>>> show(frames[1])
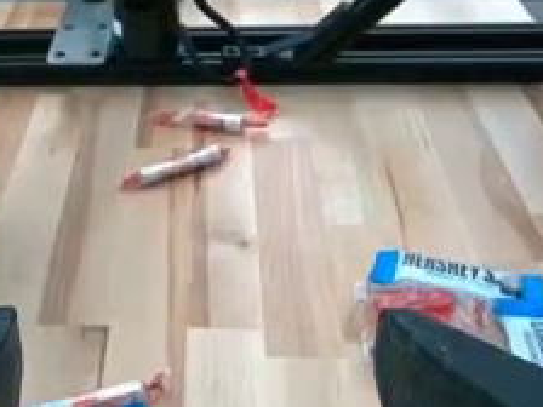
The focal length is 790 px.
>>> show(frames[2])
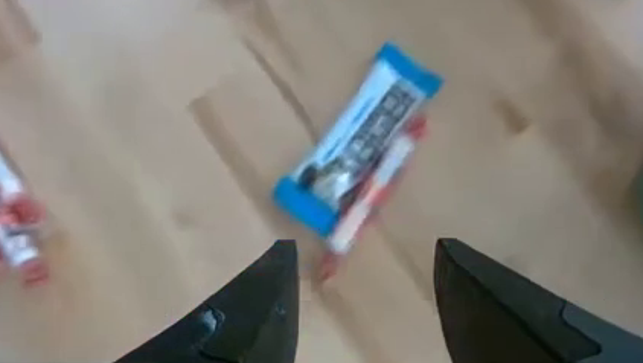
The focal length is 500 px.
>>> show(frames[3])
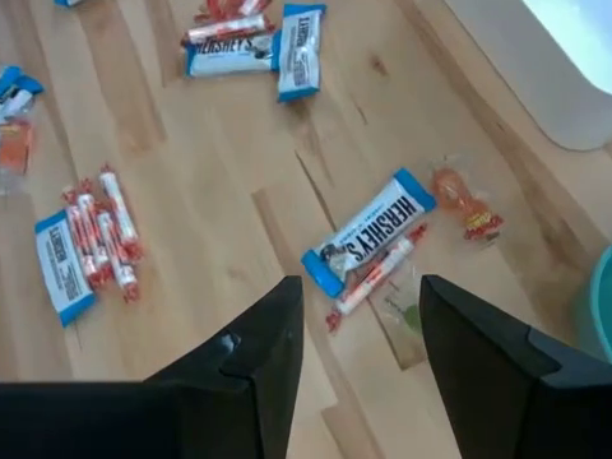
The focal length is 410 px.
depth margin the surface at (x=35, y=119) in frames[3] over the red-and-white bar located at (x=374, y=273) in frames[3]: 127 mm
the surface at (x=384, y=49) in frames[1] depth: 696 mm
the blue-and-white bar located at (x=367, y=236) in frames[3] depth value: 265 mm
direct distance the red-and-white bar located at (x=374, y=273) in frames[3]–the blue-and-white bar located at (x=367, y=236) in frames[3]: 24 mm
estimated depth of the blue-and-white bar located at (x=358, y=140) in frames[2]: 233 mm
